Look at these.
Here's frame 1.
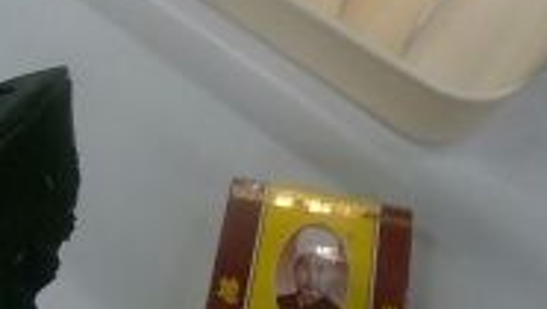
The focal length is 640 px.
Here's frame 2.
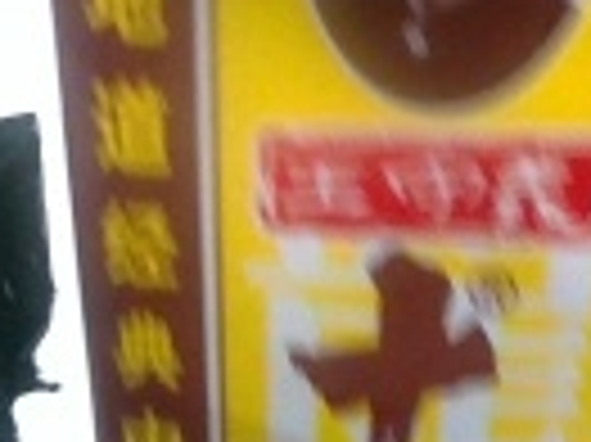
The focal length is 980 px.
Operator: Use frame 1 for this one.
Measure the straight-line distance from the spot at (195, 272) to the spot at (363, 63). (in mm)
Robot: 90 millimeters
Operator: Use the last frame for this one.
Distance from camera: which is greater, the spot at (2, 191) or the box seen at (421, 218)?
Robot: The spot at (2, 191)
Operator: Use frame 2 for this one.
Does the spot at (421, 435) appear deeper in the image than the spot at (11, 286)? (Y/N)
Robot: N
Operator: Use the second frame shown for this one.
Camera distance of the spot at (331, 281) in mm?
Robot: 71 millimeters
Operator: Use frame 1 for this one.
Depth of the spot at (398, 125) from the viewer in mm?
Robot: 236 millimeters
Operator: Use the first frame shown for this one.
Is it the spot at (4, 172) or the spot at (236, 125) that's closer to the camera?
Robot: The spot at (4, 172)
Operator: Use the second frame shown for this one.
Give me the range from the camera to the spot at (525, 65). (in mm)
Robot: 62 millimeters
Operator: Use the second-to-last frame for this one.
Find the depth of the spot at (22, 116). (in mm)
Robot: 72 millimeters
